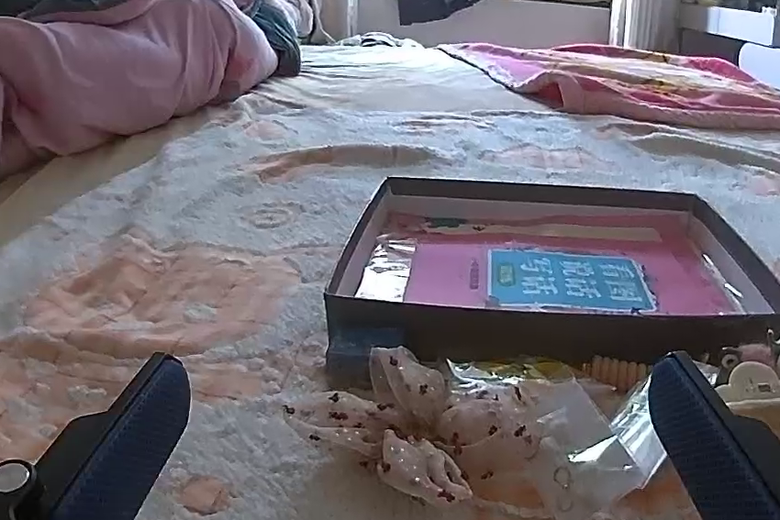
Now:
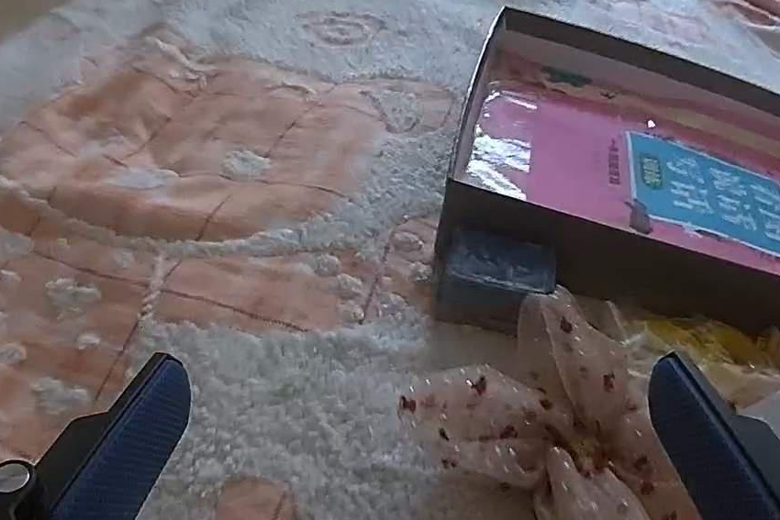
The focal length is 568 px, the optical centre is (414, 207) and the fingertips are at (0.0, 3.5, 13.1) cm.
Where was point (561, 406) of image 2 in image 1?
[395, 410]
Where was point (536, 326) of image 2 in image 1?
[378, 368]
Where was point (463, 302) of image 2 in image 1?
[344, 371]
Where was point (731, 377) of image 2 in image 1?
[543, 387]
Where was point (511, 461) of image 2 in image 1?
[357, 438]
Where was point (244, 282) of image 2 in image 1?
[200, 377]
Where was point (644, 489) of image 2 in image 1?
[456, 451]
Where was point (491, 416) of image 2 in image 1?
[343, 416]
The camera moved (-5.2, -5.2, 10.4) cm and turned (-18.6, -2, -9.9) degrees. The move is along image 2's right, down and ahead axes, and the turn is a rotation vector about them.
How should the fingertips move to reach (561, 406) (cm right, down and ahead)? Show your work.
In image 1: (395, 410)
Lens distortion: large, but it mostly cancels out here
Corrected for the turn = (395, 410) rotated by (18.6, 2, 9.9) degrees = (398, 214)
Parallax in y = 214 - 406 = -192 px
Pixels from centre = 214 - 207 = 7 px
Depth = (focal length * move down - pixels from centre * move ahead) / parallax = (568 * (-5.2) - 7 * 10.4) / (-192) = (-2953.6 - 72.8) / (-192) = -3026.4 / (-192) = 15.8 cm
Right of the camera: about 4.3 cm
Down from the camera: about 5.9 cm
From the fingertips = (right, down, depth) - fingertips = (4.3, 5.9, 15.8) - (0.0, 3.5, 13.1) = (4.3, 2.4, 2.7) cm
Is that point where the fingertips would close? no
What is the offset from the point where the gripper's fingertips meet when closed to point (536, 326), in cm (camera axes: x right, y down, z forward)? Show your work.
In image 1: (378, 368)
Lens distortion: small
Corrected for the turn = (378, 368) rotated by (18.6, 2, 9.9) degrees = (388, 174)
Parallax in y = 174 - 326 = -152 px
Pixels from centre = 174 - 207 = -33 px
Depth = (focal length * move down - pixels from centre * move ahead) / parallax = (568 * (-5.2) - (-33) * 10.4) / (-152) = (-2953.6 - (-343.2)) / (-152) = -2610.4 / (-152) = 17.2 cm
Right of the camera: about 3.8 cm
Down from the camera: about 3.8 cm
From the fingertips = (right, down, depth) - fingertips = (3.8, 3.8, 17.2) - (0.0, 3.5, 13.1) = (3.8, 0.3, 4.1) cm
Is that point where the fingertips would close? no
